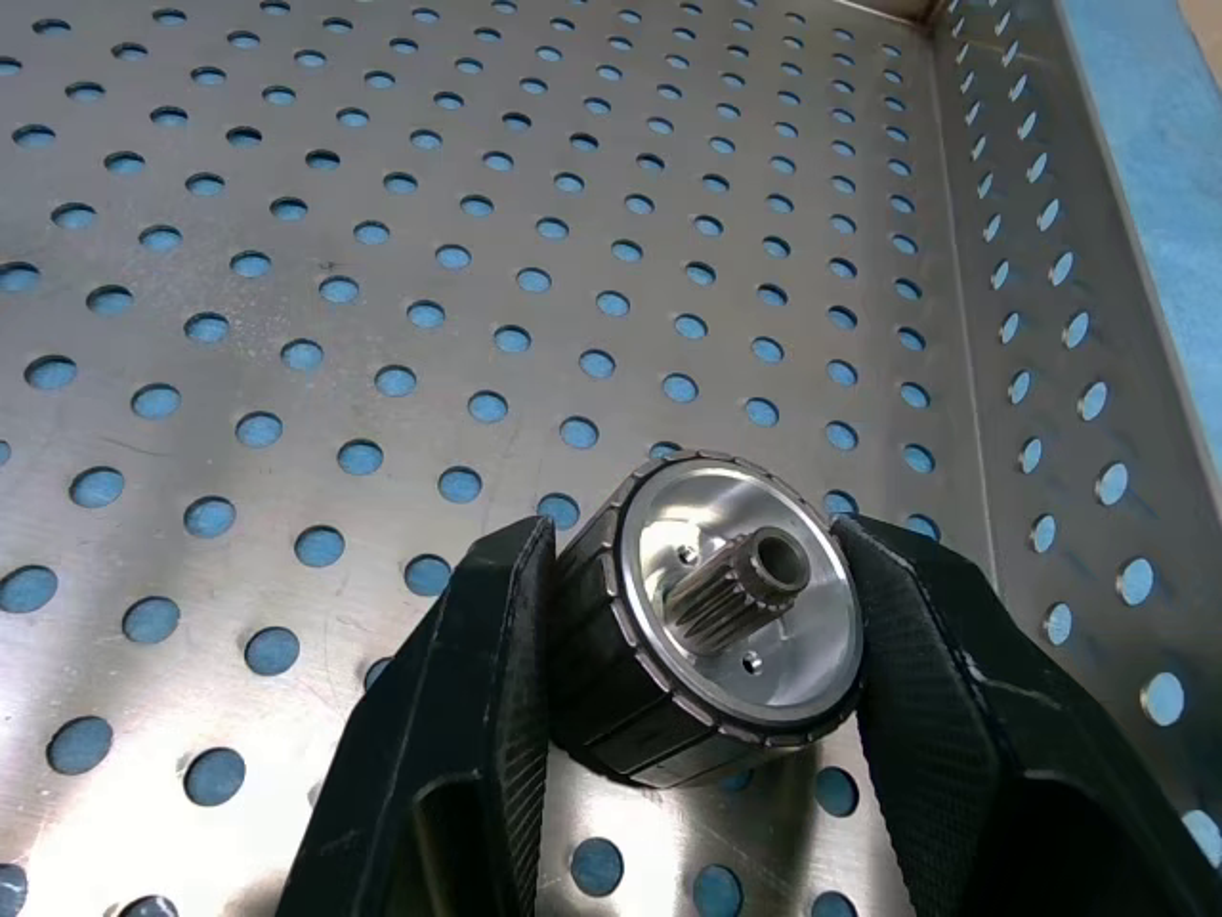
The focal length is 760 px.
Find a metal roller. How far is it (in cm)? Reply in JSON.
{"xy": [707, 621], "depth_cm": 8.4}
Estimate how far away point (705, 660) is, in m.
0.09
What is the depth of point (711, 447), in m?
0.12
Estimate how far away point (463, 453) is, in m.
0.12
